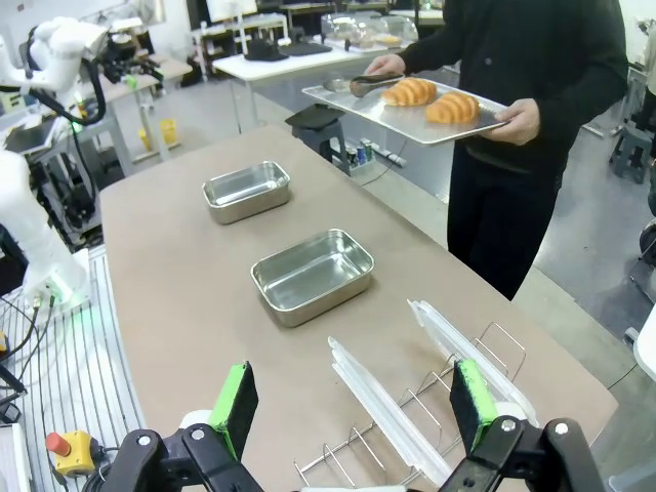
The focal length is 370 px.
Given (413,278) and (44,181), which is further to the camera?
(44,181)

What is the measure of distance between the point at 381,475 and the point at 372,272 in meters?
0.352

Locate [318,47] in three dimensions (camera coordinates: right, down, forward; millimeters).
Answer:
(-58, -1229, 1960)

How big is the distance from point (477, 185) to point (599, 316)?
1.285 metres

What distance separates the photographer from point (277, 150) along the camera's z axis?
1.032 meters

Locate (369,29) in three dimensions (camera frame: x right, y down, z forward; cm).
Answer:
(24.4, -133.5, 190.0)

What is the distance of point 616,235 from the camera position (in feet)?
6.354

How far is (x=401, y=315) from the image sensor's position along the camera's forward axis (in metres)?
0.581

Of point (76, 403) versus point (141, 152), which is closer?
point (76, 403)

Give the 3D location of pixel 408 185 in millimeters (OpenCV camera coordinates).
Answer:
(550, -483, 2471)

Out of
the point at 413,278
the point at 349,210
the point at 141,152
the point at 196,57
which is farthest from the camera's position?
the point at 196,57

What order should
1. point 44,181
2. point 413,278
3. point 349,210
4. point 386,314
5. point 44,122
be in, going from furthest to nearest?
point 44,122, point 44,181, point 349,210, point 413,278, point 386,314

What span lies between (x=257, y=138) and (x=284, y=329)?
28.57 inches

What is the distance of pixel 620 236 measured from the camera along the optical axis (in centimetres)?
192.3

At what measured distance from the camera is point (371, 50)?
186.0 centimetres

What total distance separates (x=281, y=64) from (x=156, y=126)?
1.012 m

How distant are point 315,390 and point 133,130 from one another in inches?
149.51

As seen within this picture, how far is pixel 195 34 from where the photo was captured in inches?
164.39

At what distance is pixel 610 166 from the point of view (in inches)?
101.46

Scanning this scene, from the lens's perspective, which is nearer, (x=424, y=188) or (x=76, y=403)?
(x=76, y=403)

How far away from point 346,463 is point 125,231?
721 mm

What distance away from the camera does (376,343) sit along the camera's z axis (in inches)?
21.44

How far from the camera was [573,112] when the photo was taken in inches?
19.52
